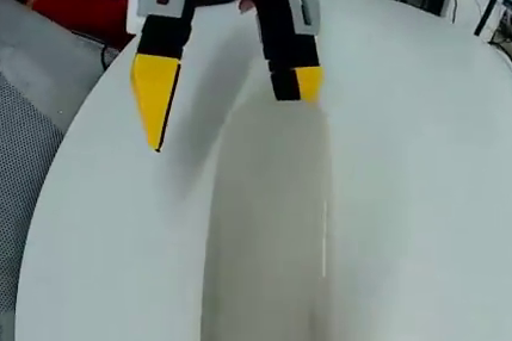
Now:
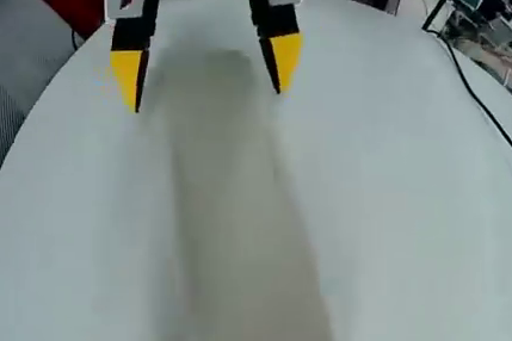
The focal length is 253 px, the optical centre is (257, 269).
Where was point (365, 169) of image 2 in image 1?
[415, 267]
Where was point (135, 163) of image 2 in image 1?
[163, 245]
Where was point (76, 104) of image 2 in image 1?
[104, 149]
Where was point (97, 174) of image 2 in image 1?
[126, 250]
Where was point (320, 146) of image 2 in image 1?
[368, 236]
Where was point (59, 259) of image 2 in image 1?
[96, 330]
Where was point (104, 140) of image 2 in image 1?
[132, 206]
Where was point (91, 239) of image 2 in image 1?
[125, 319]
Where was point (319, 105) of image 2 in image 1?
[373, 173]
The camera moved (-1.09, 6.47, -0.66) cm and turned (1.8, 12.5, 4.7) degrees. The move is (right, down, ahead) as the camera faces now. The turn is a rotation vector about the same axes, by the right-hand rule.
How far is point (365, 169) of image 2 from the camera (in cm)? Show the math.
In image 1: (415, 267)
Lens distortion: too large to triangulate
Estimated depth: about 15.2 cm
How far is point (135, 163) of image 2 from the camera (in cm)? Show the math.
In image 1: (163, 245)
Lens distortion: too large to triangulate
Estimated depth: about 14.1 cm
